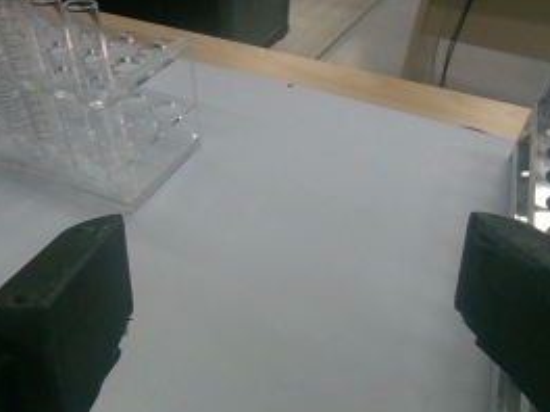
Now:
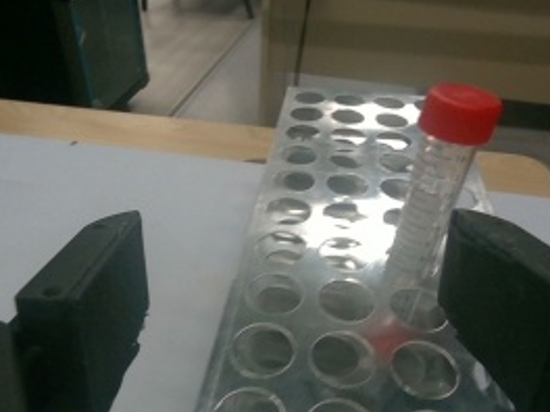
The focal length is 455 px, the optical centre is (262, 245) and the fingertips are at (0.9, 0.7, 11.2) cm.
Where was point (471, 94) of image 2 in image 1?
out of view
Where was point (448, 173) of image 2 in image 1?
out of view
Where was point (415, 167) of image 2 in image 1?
out of view
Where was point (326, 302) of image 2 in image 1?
out of view
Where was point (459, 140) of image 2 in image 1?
out of view
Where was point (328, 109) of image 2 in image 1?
out of view
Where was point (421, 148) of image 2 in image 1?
out of view
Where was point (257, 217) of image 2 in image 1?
out of view
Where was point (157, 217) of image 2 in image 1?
[382, 170]
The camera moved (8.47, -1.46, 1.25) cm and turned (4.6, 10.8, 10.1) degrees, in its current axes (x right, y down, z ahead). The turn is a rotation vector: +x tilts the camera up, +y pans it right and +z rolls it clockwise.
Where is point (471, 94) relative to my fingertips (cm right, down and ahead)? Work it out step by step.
Match in image 1: out of view, so can't triangulate
Depth ≈ 12.9 cm
Right of the camera = (x - centre x) · depth / focal length = (471 - 262) · 12.9 / 455 = 5.9 cm
Down from the camera = (y - centre y) · depth / focal length = (94 - 245) · 12.9 / 455 = -4.3 cm
From the fingertips = (right, down, depth) - fingertips = (5.9, -4.3, 12.9) - (0.9, 0.7, 11.2) = (5.0, -5.0, 1.7) cm
If I closed now, would that point be between the fingertips? no
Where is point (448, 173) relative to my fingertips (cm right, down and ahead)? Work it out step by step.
Match in image 1: out of view, so can't triangulate
Depth ≈ 13.6 cm
Right of the camera = (x - centre x) · depth / focal length = (448 - 262) · 13.6 / 455 = 5.6 cm
Down from the camera = (y - centre y) · depth / focal length = (173 - 245) · 13.6 / 455 = -2.2 cm
From the fingertips = (right, down, depth) - fingertips = (5.6, -2.2, 13.6) - (0.9, 0.7, 11.2) = (4.7, -2.9, 2.4) cm
If I closed now, would that point be between the fingertips? no
